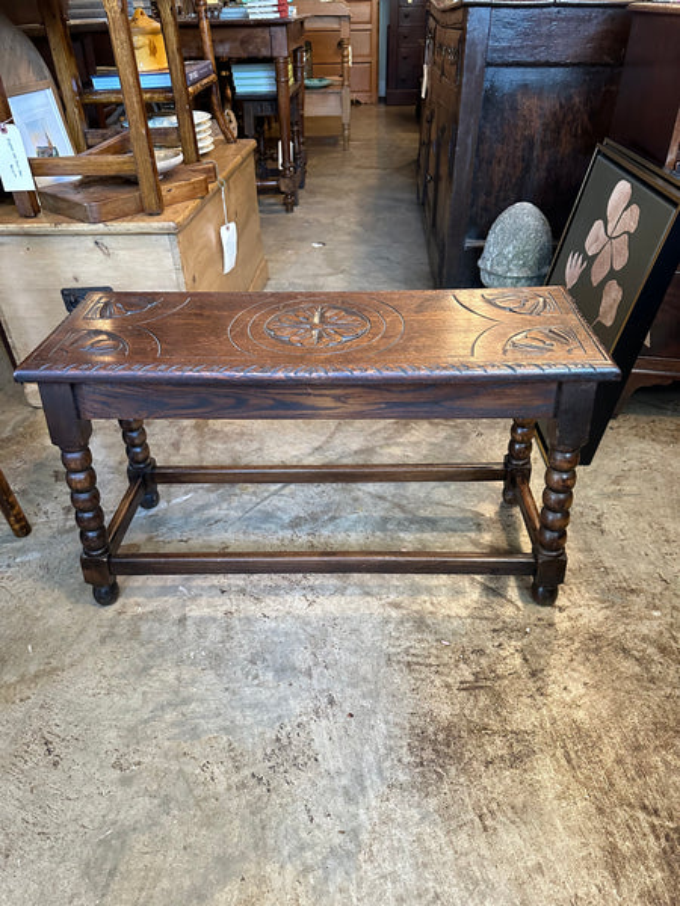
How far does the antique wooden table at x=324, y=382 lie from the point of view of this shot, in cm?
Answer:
The antique wooden table at x=324, y=382 sits about 133.7 cm away.
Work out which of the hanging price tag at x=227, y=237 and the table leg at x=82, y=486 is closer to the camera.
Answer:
I'd say the table leg.
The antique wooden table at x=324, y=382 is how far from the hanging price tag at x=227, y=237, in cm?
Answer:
Roughly 89.7 cm.
